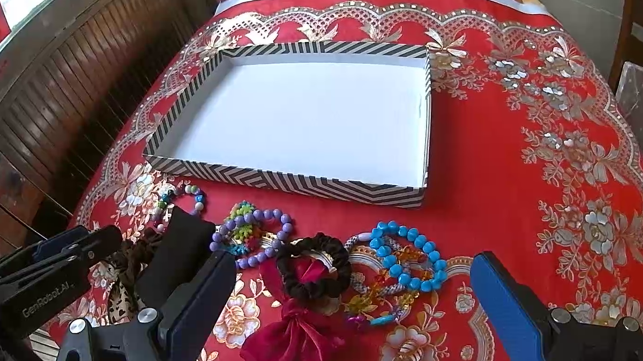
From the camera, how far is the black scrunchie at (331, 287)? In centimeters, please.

20

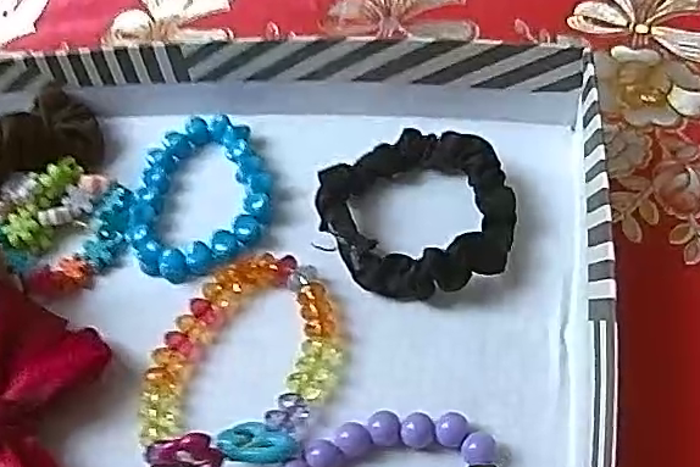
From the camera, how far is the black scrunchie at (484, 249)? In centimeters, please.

22

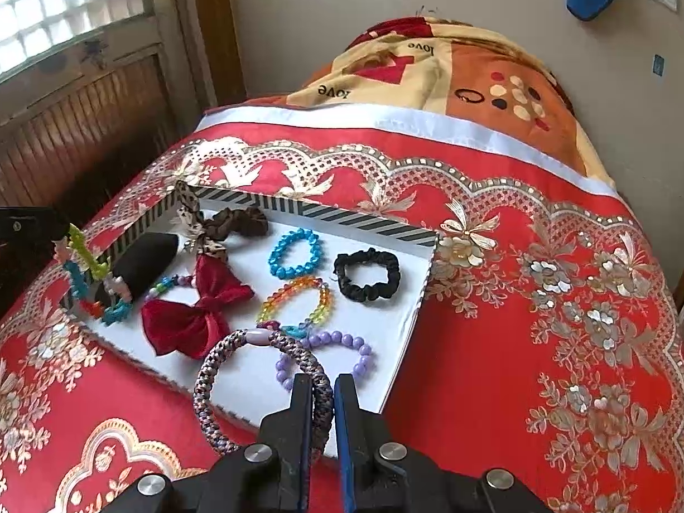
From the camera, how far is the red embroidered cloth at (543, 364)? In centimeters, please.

25

